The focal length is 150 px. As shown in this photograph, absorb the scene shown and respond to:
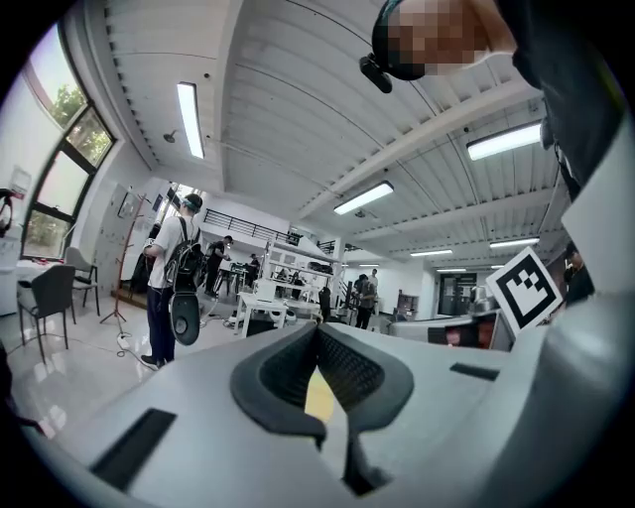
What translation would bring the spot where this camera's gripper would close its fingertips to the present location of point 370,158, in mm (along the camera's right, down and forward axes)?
(708, -1306, 1635)

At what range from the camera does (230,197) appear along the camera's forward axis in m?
3.149

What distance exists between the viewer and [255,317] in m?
2.054

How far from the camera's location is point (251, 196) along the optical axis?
327.7cm

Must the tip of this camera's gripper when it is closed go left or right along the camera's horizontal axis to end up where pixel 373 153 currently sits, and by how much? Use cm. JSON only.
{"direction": "right", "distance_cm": 73.2}

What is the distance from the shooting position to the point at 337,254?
4435 mm

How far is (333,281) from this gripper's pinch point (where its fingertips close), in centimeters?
410.5

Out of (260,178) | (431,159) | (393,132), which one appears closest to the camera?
(393,132)

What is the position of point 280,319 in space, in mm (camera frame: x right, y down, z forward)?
(-532, 992, 2025)

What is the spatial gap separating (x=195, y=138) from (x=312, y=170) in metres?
1.724

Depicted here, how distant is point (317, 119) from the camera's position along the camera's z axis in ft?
4.484

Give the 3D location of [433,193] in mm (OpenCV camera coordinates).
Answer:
(1957, -978, 2057)

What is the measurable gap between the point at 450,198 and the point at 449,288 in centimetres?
421.8

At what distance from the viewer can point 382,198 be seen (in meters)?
2.597

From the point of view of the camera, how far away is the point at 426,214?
104.72 inches

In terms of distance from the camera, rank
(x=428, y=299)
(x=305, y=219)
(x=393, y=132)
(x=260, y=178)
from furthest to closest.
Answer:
(x=428, y=299), (x=305, y=219), (x=260, y=178), (x=393, y=132)

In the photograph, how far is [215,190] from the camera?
280.7cm

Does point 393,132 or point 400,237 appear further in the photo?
point 400,237

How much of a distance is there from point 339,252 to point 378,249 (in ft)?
4.603

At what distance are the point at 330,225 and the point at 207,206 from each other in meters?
5.411

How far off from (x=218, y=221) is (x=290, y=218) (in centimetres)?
408.1

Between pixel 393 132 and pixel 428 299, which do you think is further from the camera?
pixel 428 299

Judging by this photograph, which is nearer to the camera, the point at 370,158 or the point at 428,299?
the point at 370,158

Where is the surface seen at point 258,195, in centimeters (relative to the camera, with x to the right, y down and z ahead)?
(-141.7, -135.7, 336.5)

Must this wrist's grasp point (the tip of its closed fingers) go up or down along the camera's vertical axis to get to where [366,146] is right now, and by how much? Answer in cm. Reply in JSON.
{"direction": "up", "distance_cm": 138.3}

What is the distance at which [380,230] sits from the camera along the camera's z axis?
3.829 metres

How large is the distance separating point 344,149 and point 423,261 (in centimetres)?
452.3
